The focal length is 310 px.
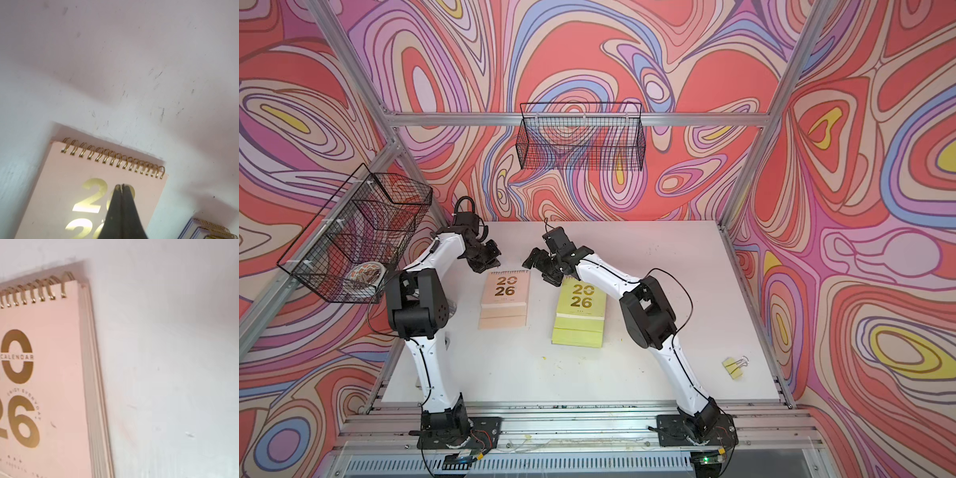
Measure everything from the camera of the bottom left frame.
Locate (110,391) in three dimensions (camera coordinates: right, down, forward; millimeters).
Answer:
(-7, 19, 197)

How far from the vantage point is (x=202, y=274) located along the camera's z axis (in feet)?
0.51

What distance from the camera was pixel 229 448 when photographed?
0.17 meters

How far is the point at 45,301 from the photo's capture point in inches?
7.87

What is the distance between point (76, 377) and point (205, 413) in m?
0.07

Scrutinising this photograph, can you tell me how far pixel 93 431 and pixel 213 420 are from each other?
71 mm

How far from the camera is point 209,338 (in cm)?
16.1

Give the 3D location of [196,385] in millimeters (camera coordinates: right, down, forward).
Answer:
(34, 12, 169)

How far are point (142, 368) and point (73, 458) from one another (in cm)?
7.6

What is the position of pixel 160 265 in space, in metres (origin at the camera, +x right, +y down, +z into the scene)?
(0.018, -0.043, 0.164)

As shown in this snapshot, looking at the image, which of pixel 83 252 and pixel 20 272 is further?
pixel 20 272

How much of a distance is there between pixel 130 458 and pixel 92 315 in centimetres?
8.5

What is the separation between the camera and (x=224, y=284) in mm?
153

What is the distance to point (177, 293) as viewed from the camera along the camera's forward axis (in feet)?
0.54

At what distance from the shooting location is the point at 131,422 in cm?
19.4

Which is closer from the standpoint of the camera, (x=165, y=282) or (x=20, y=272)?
(x=165, y=282)

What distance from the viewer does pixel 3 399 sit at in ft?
0.81

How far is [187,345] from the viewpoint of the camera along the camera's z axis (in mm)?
166

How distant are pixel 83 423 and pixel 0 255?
0.435 ft

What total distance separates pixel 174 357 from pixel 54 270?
0.299 ft
